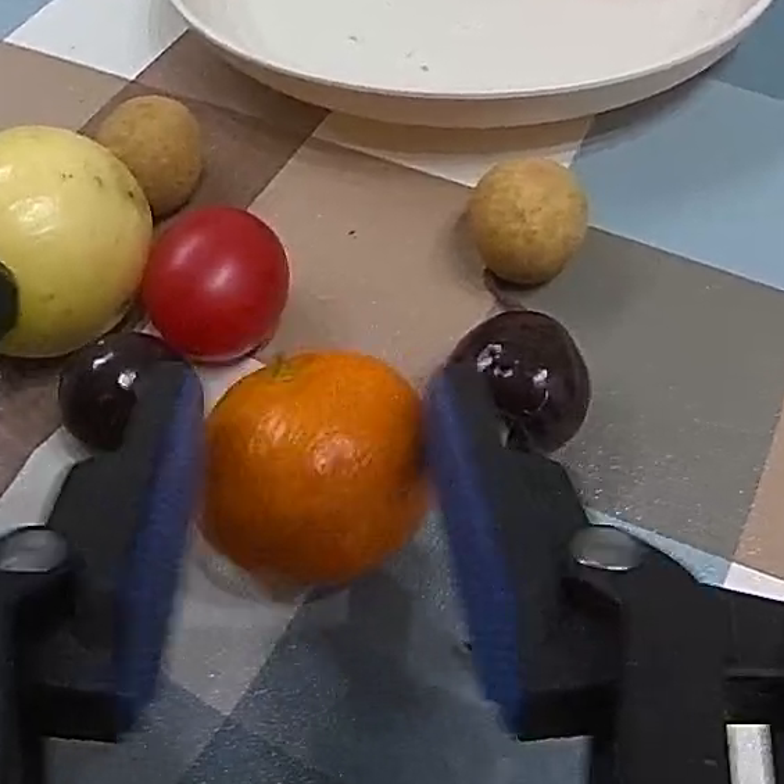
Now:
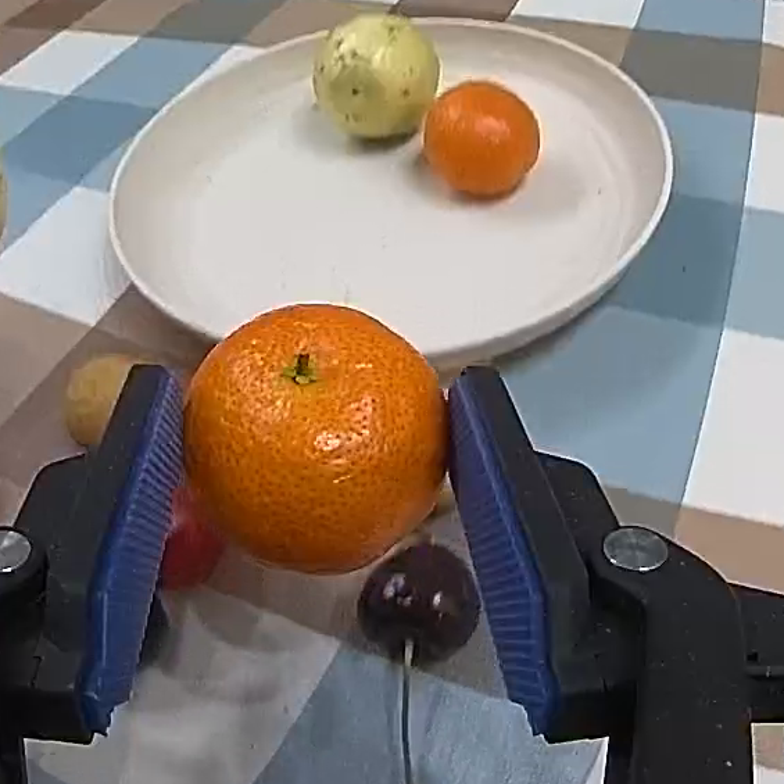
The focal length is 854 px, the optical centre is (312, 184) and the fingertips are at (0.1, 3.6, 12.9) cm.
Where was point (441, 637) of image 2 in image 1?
[543, 426]
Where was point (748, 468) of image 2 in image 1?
out of view
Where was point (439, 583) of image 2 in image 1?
[543, 360]
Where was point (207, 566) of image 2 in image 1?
[263, 328]
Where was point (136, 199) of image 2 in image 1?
out of view
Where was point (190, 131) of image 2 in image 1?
out of view
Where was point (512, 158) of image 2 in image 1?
out of view
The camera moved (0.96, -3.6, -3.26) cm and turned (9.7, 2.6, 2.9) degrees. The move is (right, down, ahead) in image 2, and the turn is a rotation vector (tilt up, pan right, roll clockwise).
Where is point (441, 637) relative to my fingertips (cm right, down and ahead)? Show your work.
Same point in image 1: (543, 426)
Lens distortion: significant, but it mostly cancels in the depth
Corrected for the turn = (543, 426) rotated by (-9.7, -2.6, -2.9) degrees = (532, 576)
Shift in x = 532 - 441 = 91 px
Pixels from centre = 532 - 312 = 220 px
Depth = (focal length * move right - pixels from centre * move ahead) / shift = (854 * 0.96 - 220 * (-3.26)) / 91 = (819.84 - (-717.2)) / 91 = 1537.04 / 91 = 16.9 cm
Right of the camera ~ 2.9 cm
Down from the camera ~ 10.1 cm
Offset = (right, down, depth) - fingertips = (2.9, 10.1, 16.9) - (0.1, 3.6, 12.9) = (2.8, 6.5, 4.0) cm
If I closed now, would that point be between the fingertips? no
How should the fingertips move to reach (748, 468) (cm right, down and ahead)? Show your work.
Same point in image 1: out of view, so can't triangulate
Estimated depth ~ 20.7 cm
Right of the camera ~ 12.2 cm
Down from the camera ~ 7.9 cm
Offset = (right, down, depth) - fingertips = (12.2, 7.9, 20.7) - (0.1, 3.6, 12.9) = (12.1, 4.3, 7.8) cm
If I closed now, would that point be between the fingertips? no
